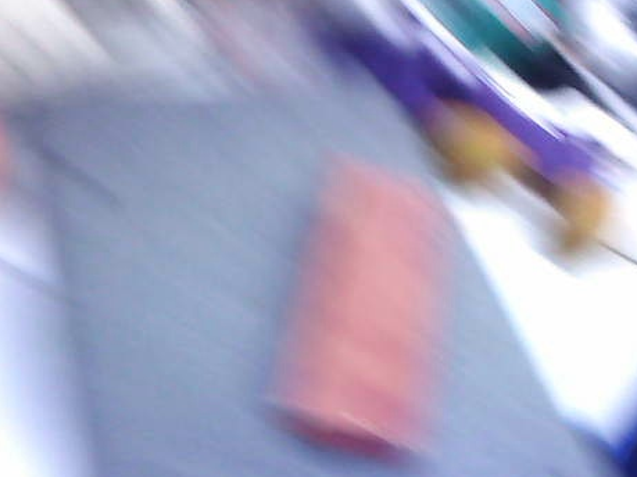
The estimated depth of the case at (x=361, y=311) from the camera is 33.1cm.
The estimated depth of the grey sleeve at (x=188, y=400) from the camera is 32.4cm.
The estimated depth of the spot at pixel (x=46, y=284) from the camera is 37.8cm.
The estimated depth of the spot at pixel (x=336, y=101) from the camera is 48.5cm.
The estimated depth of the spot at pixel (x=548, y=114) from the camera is 53.0cm.
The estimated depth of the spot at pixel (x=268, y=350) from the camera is 34.9cm.
